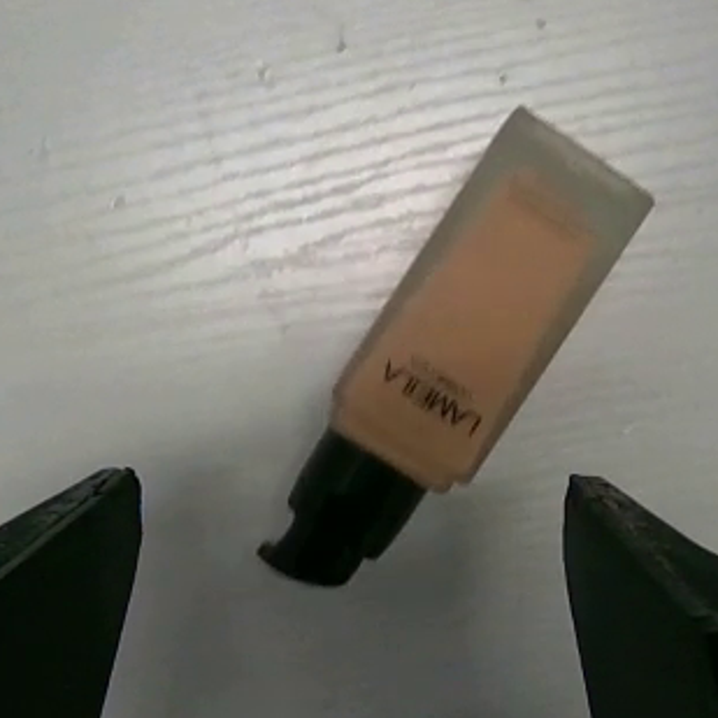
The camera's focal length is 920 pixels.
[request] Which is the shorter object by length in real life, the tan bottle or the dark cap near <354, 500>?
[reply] the dark cap
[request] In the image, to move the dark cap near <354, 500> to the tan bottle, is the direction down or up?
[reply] up
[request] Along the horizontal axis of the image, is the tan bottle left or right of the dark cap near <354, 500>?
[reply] right
